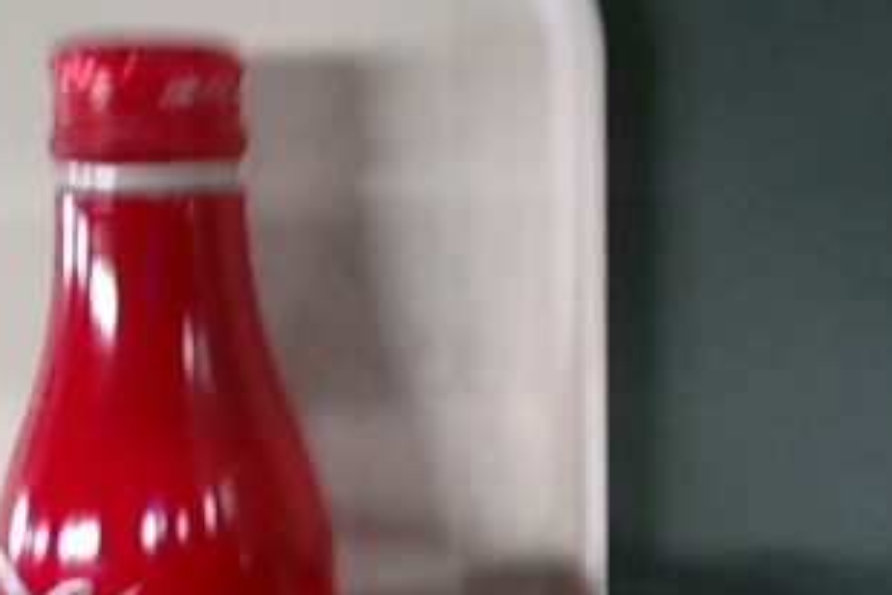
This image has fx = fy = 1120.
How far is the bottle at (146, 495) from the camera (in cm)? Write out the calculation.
Physical size: about 4.7 cm
Endpoints: (4, 495), (321, 495)
Size in the image = 321 - 4 = 317 px
Distance = focal length * physical size / size in the image = 1120 * 4.7 / 317 = 16.6 cm
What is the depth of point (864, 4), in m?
0.167
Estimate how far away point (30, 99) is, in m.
0.202
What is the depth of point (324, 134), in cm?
18.9
